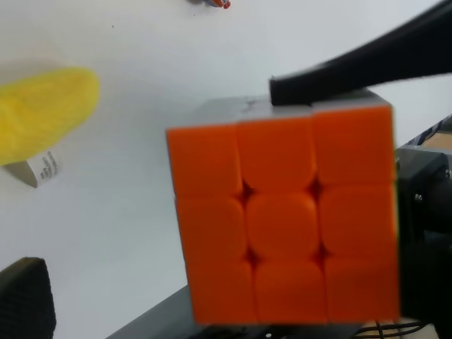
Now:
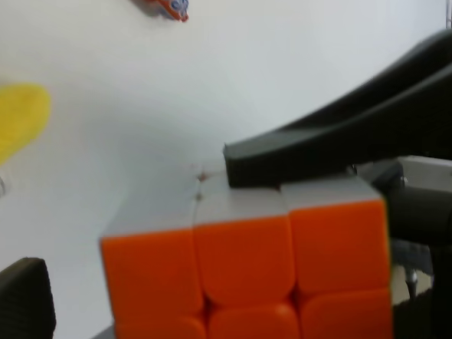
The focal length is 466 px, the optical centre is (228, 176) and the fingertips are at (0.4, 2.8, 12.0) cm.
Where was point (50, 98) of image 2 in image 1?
[99, 82]
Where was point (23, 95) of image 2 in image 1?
[75, 78]
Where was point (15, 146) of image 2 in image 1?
[67, 126]
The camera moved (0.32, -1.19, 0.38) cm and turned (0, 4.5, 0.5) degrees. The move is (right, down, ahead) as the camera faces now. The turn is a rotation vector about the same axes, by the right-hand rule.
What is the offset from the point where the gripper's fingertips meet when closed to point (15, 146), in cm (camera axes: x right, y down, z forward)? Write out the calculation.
Match in image 1: (67, 126)
Lens distortion: small
With the camera's turn undone = (67, 126) rotated by (0, -4.5, -0.5) degrees = (24, 126)
Shift in y = 126 - 146 = -20 px
Pixels from centre = 126 - 176 = -50 px
Depth = (focal length × move down - pixels from centre × move ahead) / shift = (466 × (-1.19) - (-50) × 0.38) / (-20) = (-554.54 - (-19)) / (-20) = -535.54 / (-20) = 26.8 cm
Right of the camera ≈ -12.1 cm
Down from the camera ≈ -1.7 cm
From the fingertips = (right, down, depth) - fingertips = (-12.1, -1.7, 26.8) - (0.4, 2.8, 12.0) = (-12.5, -4.5, 14.8) cm
Between the fingers? no
